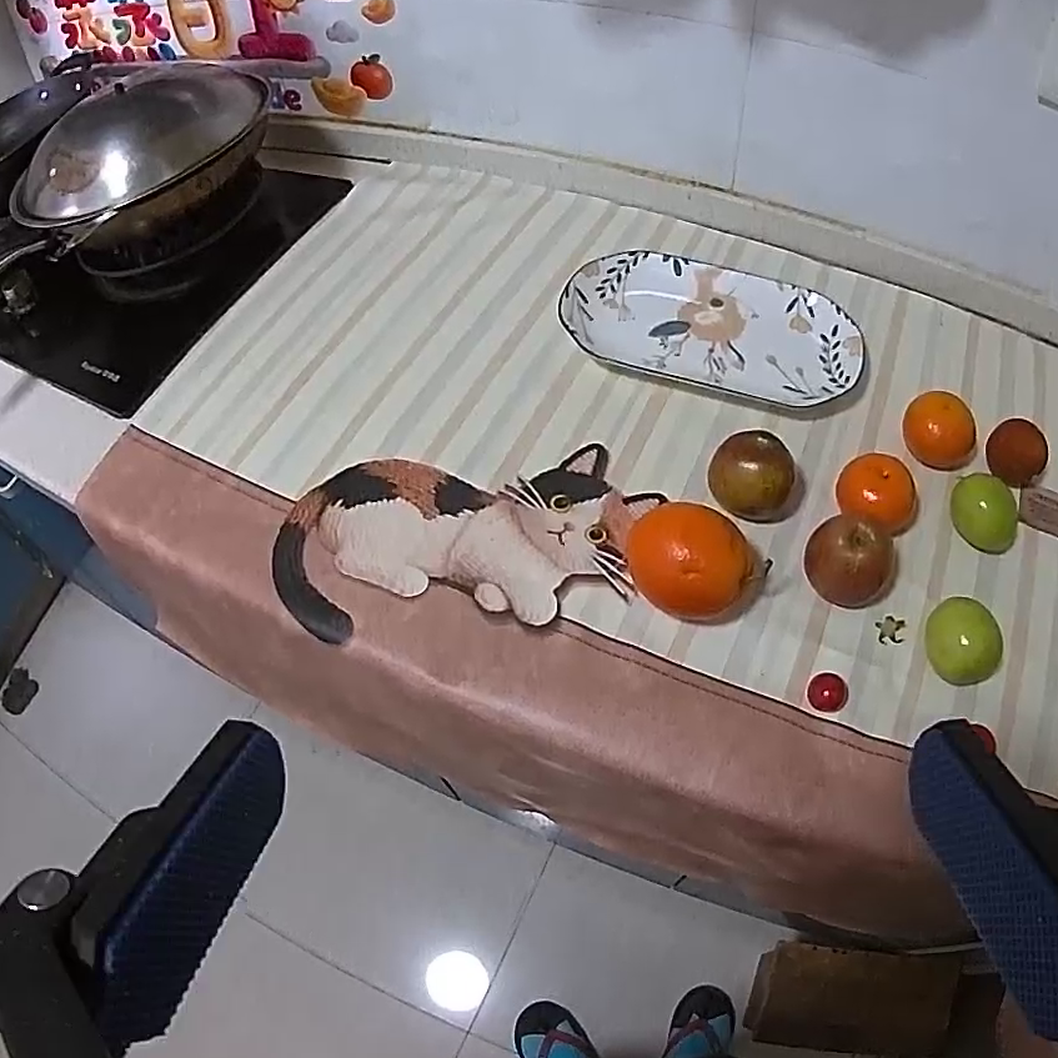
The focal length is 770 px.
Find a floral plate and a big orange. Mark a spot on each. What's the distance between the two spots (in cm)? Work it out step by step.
Floral plate: pixel (666, 316), depth ≈ 66.9 cm
Big orange: pixel (695, 563), depth ≈ 46.9 cm
Gap across the image ≈ 20.4 cm
Depth gap = 66.9 − 46.9 = 20.0 cm
Distance = √(gap across the image² + depth gap²) = √(20.4² + 20.0²) = 28.6 cm
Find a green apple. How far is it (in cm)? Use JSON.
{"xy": [964, 643], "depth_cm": 45.8}
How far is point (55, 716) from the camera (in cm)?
117.9
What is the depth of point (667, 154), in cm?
71.9
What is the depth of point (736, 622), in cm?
51.0
